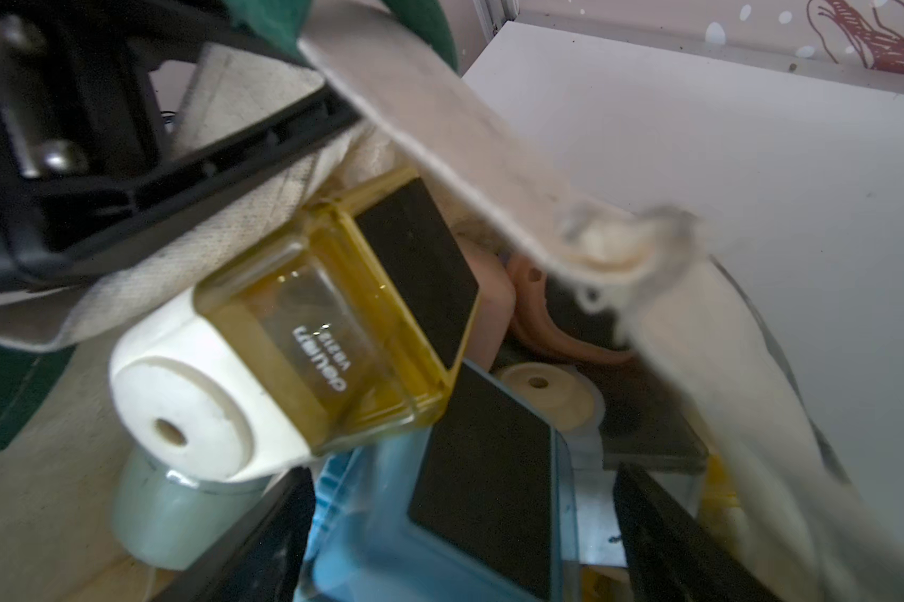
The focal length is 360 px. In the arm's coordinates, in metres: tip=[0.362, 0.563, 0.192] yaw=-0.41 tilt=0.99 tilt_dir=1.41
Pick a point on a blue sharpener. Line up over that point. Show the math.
Blue sharpener: pixel (378, 522)
Going straight down, the gripper lands at: (467, 484)
Gap right in the picture ≈ -0.013 m
Gap up in the picture ≈ -0.008 m
Picture right, in the arm's axes = (cos(yaw), sin(yaw)) = (cos(-0.41), sin(-0.41)) = (0.917, -0.399)
Picture up, in the arm's axes = (-sin(yaw), cos(yaw)) = (0.399, 0.917)
Move = gap right × picture right + gap up × picture up = -0.013 × (0.917, -0.399) + (-0.008) × (0.399, 0.917) = (-0.015, -0.002) m
New position = tip + move = (0.362, 0.563) + (-0.015, -0.002) = (0.347, 0.561) m
Distance to move = √((-0.015)² + (-0.002)²) = 0.015 m
Already lined up (within 0.02 m)? 0.015 < 0.02, so yes
